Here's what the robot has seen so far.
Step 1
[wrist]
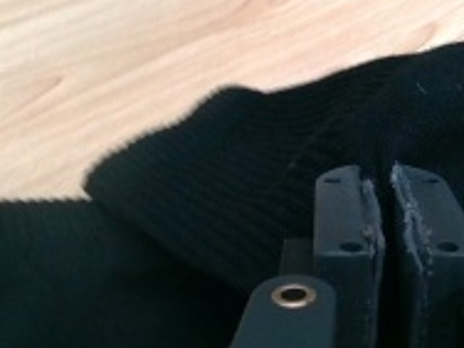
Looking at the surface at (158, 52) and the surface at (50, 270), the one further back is the surface at (158, 52).
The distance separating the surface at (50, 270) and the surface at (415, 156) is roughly 12.3 centimeters.
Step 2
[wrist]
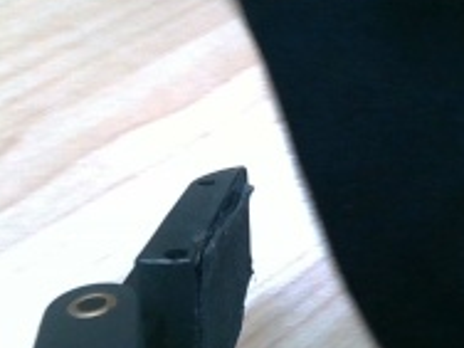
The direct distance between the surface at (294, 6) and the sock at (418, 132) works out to 5.8 centimeters.
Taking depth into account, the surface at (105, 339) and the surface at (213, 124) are 8.9 centimeters apart.
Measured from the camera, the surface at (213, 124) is 14.5 centimeters away.
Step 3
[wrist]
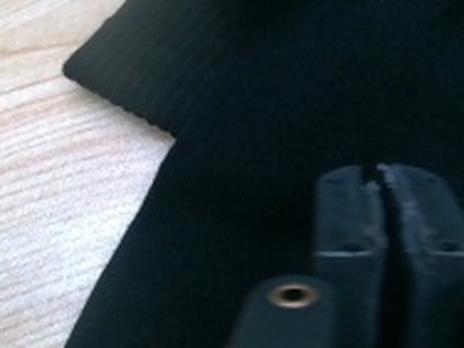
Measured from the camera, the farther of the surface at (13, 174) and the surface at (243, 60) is the surface at (13, 174).
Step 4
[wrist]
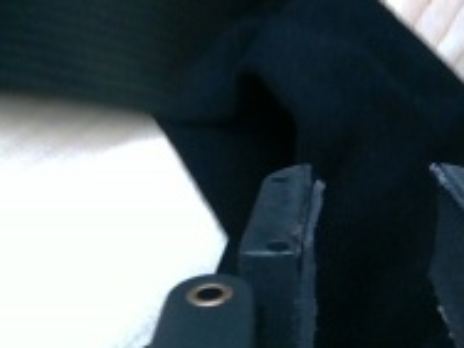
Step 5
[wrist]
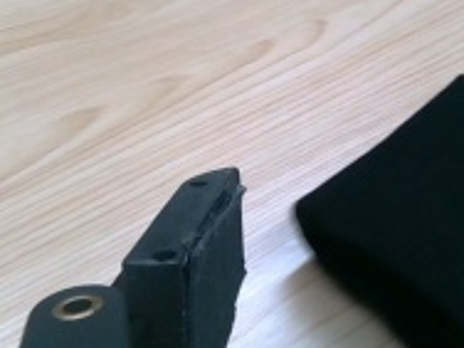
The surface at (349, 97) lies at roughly 22.8 centimeters from the camera.
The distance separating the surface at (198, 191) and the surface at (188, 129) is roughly 12.5 centimeters.
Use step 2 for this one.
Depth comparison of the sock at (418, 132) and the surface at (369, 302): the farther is the sock at (418, 132).
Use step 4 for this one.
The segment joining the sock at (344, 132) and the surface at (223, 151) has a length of 3.5 centimeters.
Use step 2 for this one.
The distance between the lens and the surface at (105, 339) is 6.3 centimeters.
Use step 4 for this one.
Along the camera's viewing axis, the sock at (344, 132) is 14.8 centimeters out.
